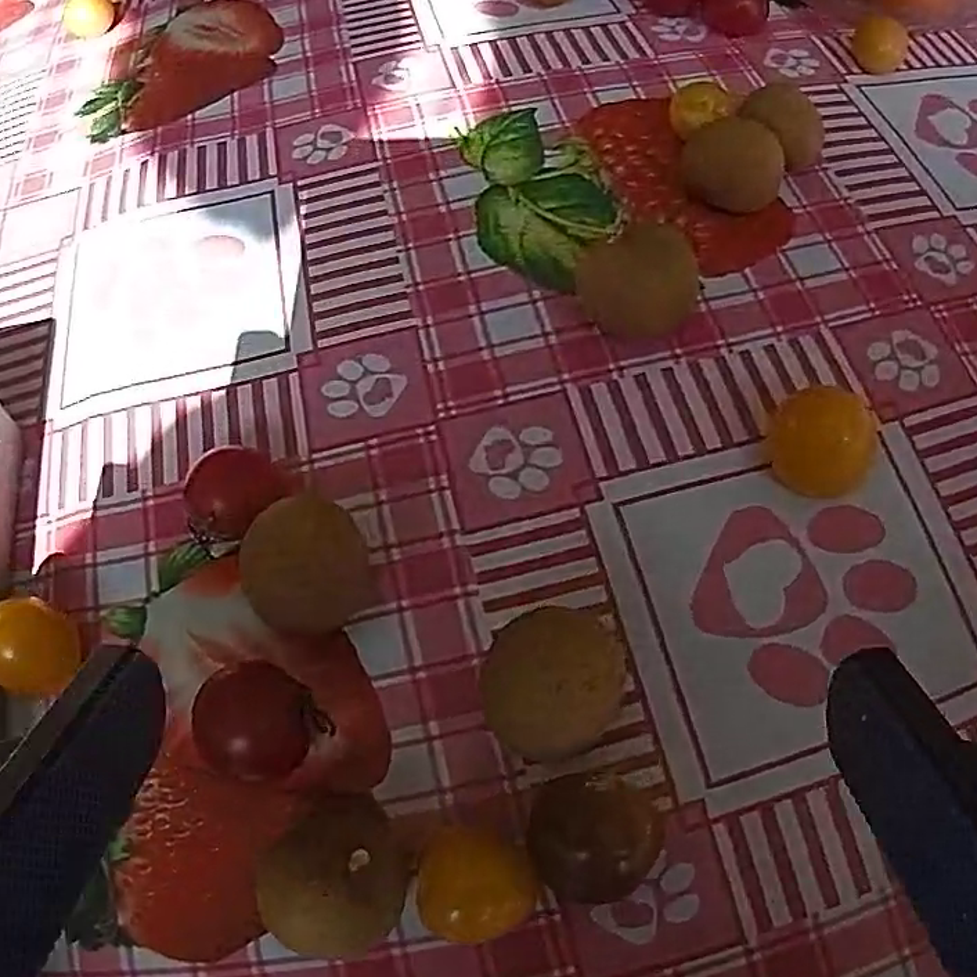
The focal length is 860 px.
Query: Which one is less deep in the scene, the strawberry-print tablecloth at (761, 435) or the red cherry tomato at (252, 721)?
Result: The nearer one is the red cherry tomato.
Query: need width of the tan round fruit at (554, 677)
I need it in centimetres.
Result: About 3 cm across.
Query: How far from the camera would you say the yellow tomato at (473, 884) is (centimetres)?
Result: Close to 12 cm.
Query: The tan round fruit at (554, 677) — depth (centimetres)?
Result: Somewhere near 14 cm.
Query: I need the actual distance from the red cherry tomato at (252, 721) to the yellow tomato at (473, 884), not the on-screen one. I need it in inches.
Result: approx 2 in
